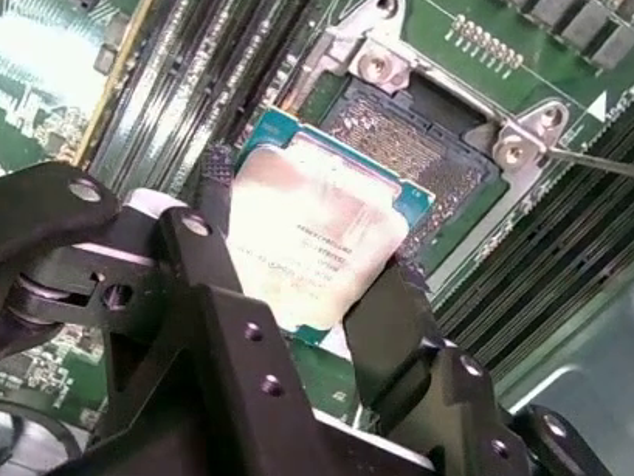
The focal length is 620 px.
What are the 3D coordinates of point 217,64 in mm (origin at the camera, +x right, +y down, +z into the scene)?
(-26, -45, 163)

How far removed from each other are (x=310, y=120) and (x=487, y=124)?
0.049 m

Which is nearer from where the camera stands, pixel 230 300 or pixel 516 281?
pixel 230 300

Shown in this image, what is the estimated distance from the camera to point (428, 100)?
0.173 meters

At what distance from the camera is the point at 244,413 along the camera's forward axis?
69 millimetres

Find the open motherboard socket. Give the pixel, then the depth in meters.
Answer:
(419, 132), 0.176 meters

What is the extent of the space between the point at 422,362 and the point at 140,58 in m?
0.104

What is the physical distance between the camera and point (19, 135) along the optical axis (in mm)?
172

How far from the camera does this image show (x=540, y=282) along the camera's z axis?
8.09 inches

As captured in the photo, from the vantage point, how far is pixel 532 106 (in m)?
0.177

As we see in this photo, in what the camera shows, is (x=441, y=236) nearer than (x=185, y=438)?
No

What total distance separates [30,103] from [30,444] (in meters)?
0.163

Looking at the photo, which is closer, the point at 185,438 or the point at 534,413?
the point at 185,438

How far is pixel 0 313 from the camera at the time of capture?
0.093 metres

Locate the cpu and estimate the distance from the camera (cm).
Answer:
[321,244], 14.8 cm

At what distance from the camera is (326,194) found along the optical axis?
0.142 metres

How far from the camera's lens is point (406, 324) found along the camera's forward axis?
0.444ft

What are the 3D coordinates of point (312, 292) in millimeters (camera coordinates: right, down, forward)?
(-1, 14, 155)

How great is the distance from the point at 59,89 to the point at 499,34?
11.8cm
